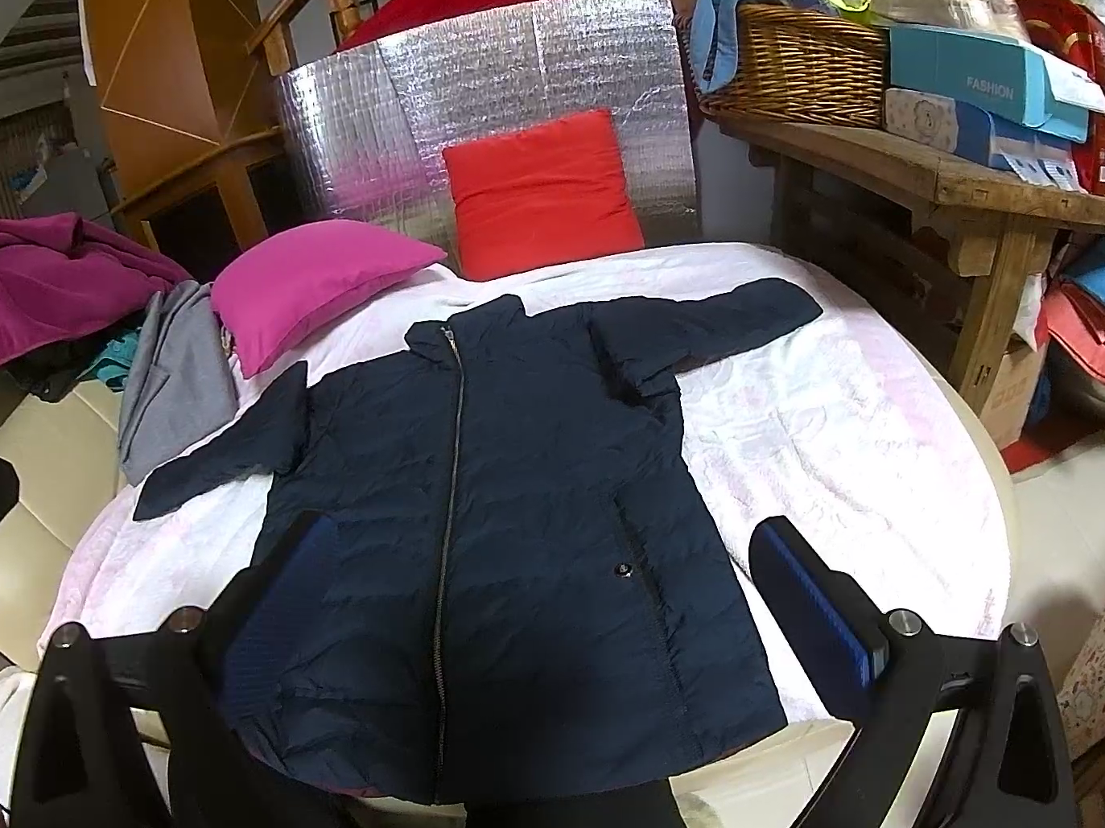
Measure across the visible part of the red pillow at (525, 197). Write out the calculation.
Actual size ≈ 38.6 cm
Edge pixels: (456, 212), (624, 177)
Size in pixels = √((624 − 456)² + (212 − 177)²) = 172 px
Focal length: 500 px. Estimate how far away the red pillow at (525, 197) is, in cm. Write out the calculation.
Distance = focal length × actual size ÷ size in pixels = 500 × 38.6 ÷ 172 = 112.2 cm
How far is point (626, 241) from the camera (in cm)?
101.8
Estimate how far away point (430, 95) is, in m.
1.032
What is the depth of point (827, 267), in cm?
102.5
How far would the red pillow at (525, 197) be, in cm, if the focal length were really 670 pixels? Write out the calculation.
Distance = focal length × actual size ÷ size in pixels = 670 × 38.6 ÷ 172 = 150.4 cm
